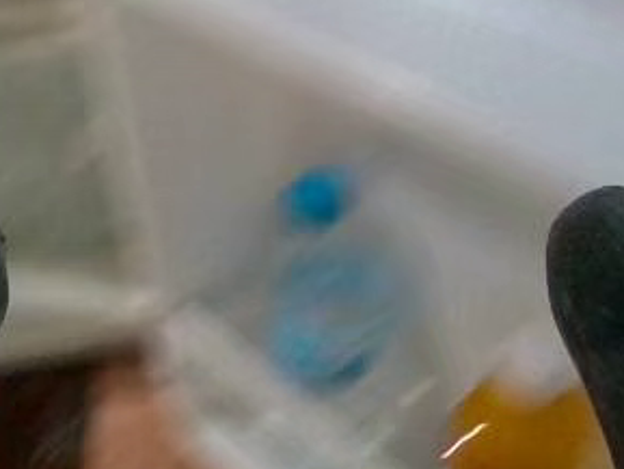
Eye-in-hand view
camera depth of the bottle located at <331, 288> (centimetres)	45.5
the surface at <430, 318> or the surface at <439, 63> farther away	surface at <430, 318>
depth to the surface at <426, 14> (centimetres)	32.1
